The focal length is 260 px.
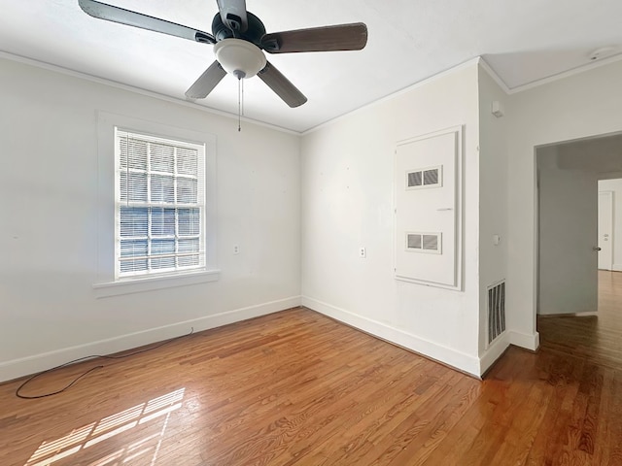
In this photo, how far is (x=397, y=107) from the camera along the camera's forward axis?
2900 millimetres

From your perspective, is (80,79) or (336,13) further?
(80,79)

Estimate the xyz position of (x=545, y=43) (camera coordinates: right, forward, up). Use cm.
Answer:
(187, 208, 151)

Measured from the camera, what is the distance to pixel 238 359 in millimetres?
2613

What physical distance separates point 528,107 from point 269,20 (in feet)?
8.91

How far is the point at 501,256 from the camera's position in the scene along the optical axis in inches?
109

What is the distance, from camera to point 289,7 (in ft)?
5.76

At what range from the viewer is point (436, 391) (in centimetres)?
211

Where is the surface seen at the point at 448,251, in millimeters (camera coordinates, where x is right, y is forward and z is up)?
(1305, 2479, -180)

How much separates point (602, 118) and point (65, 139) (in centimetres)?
492

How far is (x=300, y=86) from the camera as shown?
279 cm

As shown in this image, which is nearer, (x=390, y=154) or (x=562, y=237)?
(x=390, y=154)

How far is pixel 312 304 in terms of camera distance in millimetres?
4117

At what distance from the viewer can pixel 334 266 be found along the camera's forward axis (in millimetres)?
3756

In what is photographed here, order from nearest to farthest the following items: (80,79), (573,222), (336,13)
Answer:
(336,13), (80,79), (573,222)

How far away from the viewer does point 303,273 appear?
14.1 ft

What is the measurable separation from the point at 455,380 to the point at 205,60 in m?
3.59

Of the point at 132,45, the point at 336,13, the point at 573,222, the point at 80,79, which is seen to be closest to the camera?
the point at 336,13

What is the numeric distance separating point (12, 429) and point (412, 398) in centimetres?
277

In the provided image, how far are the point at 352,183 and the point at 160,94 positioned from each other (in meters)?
2.49

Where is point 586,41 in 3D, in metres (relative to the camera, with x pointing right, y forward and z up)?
(2.16, 2.04, 1.50)

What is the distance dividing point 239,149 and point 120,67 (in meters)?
1.46

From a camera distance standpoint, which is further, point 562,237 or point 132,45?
point 562,237
